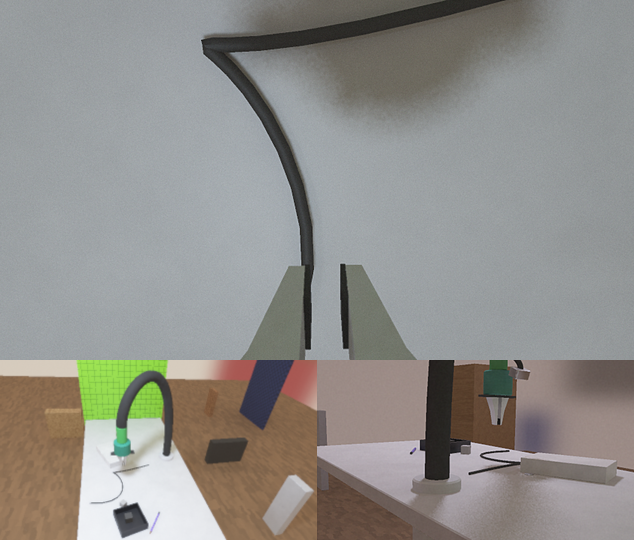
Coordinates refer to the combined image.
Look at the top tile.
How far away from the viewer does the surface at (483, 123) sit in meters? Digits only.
0.219
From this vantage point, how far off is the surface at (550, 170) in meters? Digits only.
0.228
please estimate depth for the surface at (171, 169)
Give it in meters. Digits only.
0.224
